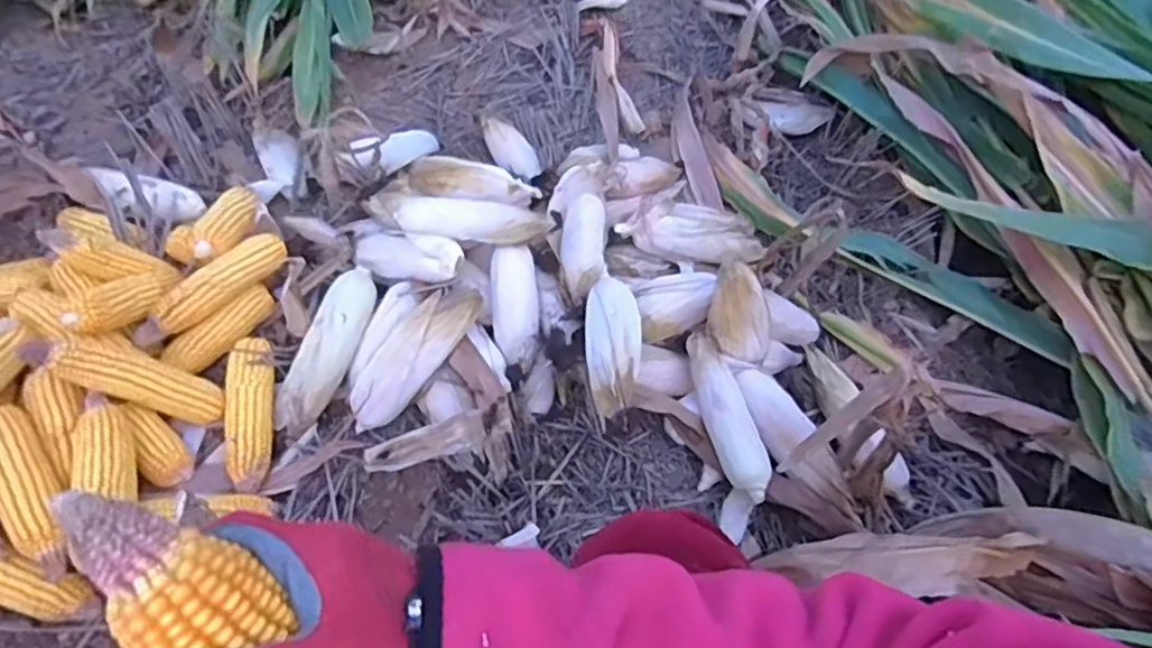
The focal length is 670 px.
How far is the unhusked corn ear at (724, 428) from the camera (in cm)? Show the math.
Edges: (690, 334), (761, 501)
Physical size ≈ 23.3 cm
Apparent size = √((761 − 690)² + (501 − 334)²) = 181 px
Distance from the camera = focal length × physical size ÷ apparent size = 670 × 23.3 ÷ 181 = 86.2 cm
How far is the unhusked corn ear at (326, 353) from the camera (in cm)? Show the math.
Edges: (368, 272), (287, 435)
Physical size ≈ 24.3 cm
Apparent size = √((368 − 287)² + (435 − 272)²) = 182 px
Distance from the camera = focal length × physical size ÷ apparent size = 670 × 24.3 ÷ 182 = 89.5 cm
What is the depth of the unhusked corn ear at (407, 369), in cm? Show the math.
Edges: (471, 288), (355, 429)
Physical size ≈ 23.9 cm
Apparent size = √((471 − 355)² + (429 − 288)²) = 183 px
Distance from the camera = focal length × physical size ÷ apparent size = 670 × 23.9 ÷ 183 = 87.5 cm
